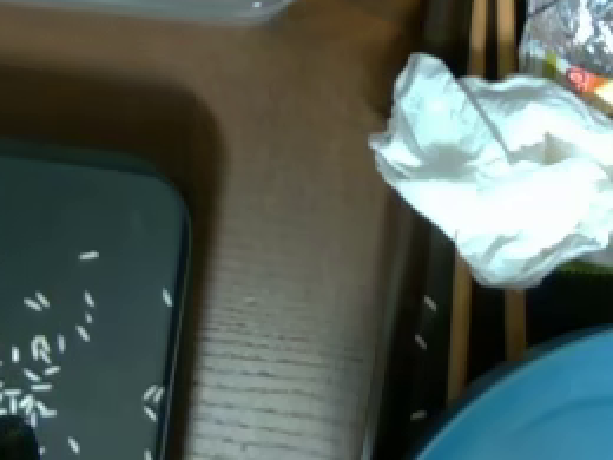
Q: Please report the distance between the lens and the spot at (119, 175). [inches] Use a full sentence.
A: Measured from the camera, the spot at (119, 175) is 10.9 inches away.
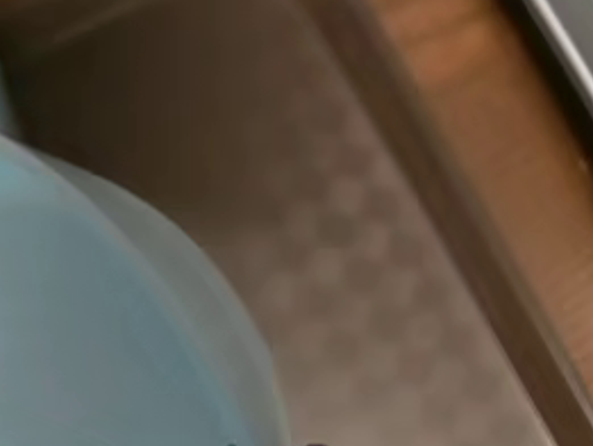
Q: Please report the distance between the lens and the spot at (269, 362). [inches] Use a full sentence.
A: Measured from the camera, the spot at (269, 362) is 9.5 inches away.
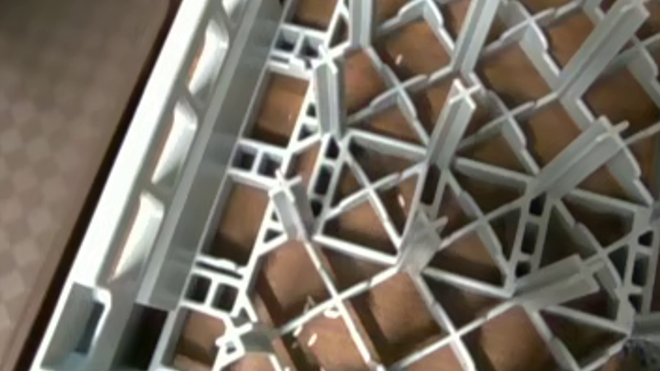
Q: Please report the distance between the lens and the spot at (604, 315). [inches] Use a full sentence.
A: Measured from the camera, the spot at (604, 315) is 10.9 inches away.
